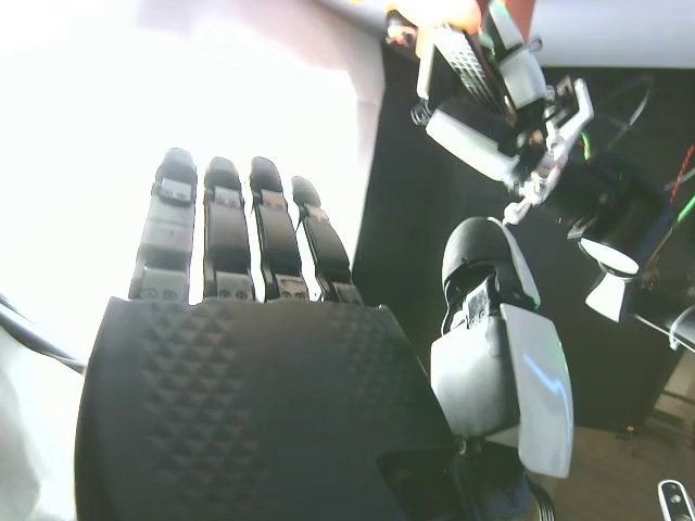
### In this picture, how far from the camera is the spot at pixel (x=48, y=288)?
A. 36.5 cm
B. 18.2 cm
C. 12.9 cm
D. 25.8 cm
A

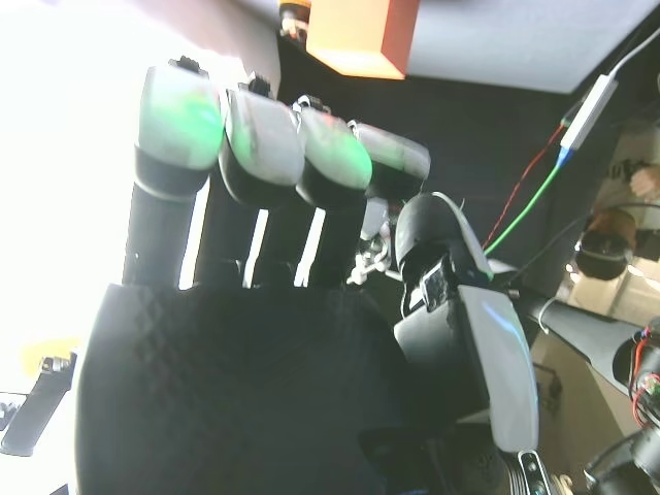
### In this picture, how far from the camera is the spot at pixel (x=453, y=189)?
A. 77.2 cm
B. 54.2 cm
A

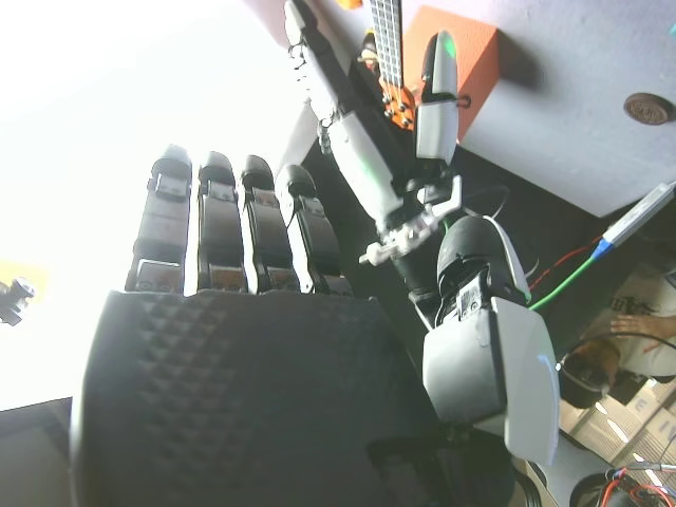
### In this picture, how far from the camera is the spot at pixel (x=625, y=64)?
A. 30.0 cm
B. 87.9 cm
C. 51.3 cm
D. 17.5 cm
A

